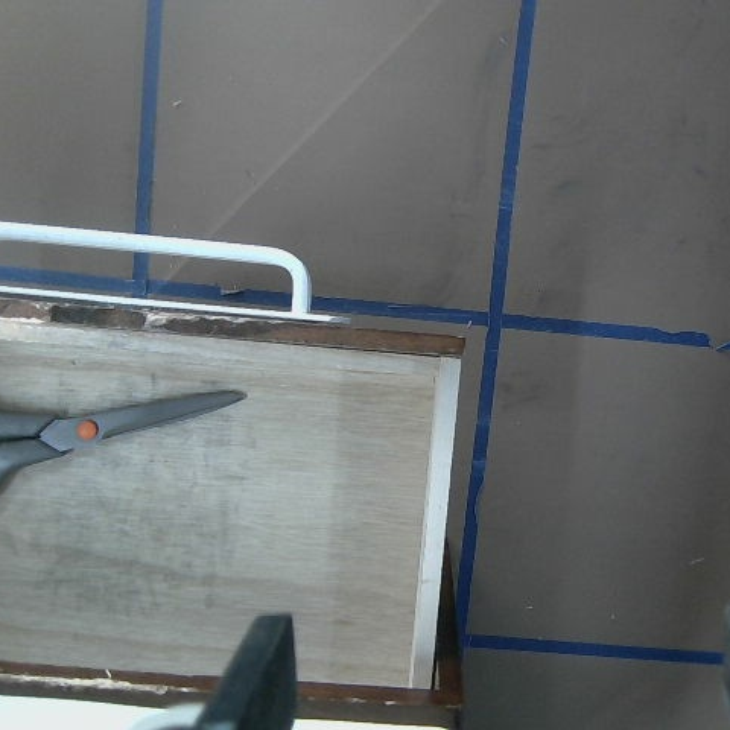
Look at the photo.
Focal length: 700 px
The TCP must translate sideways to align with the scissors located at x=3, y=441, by 23.9 centimeters left.
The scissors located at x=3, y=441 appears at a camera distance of 35.3 centimeters.
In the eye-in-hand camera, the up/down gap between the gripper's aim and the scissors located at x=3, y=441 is 0.2 centimeters up.
